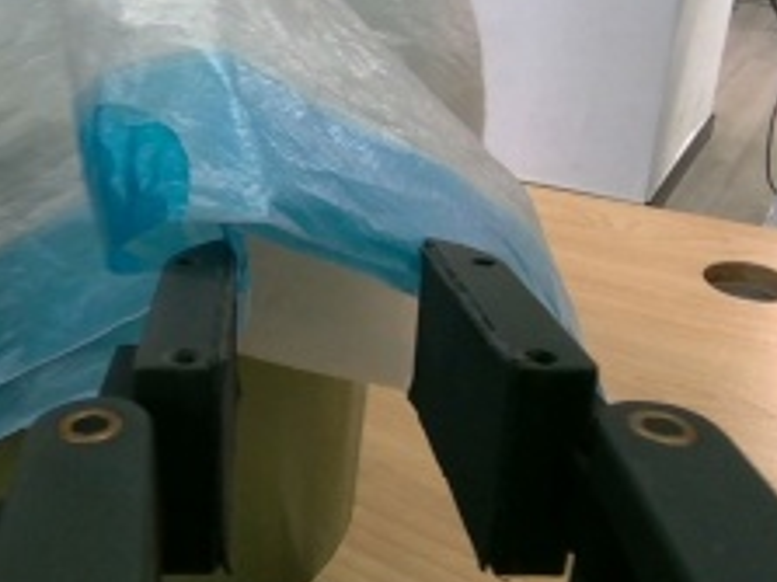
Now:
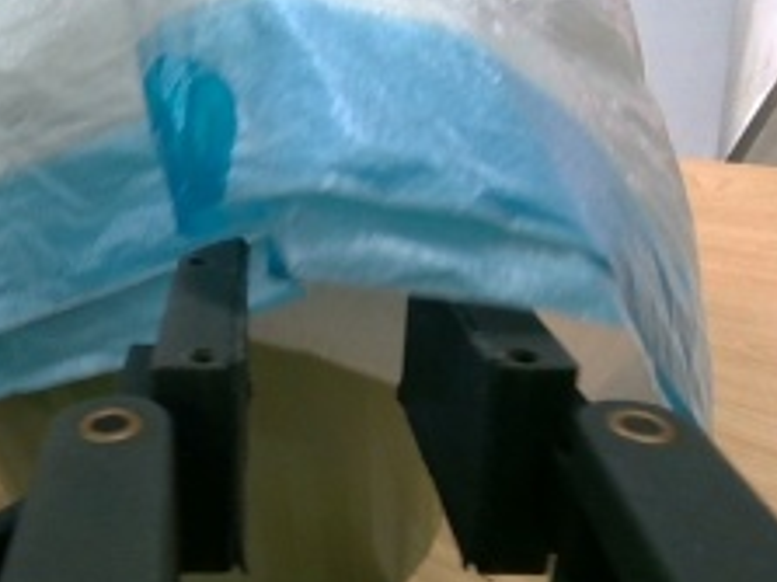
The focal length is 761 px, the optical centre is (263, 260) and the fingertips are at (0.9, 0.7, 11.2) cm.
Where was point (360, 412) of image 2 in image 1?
[281, 421]
